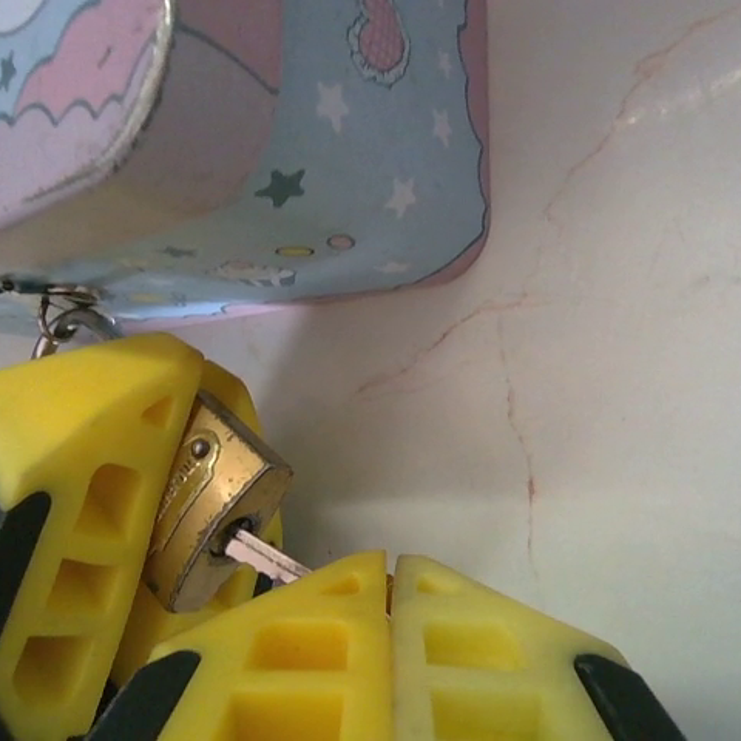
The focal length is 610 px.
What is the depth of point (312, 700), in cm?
5.9
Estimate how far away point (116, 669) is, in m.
0.10
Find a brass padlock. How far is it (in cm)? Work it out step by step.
Position in the image: (212, 502)
Edge pixels: (184, 612), (247, 426)
Apparent span = √((247 − 184)² + (612 − 426)²) = 196 px
Real span ≈ 3.2 cm
Depth = focal length × real span / apparent span = 610 × 3.2 / 196 = 10.0 cm
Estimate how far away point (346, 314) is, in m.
0.14
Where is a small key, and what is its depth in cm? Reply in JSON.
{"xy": [258, 556], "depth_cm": 10.2}
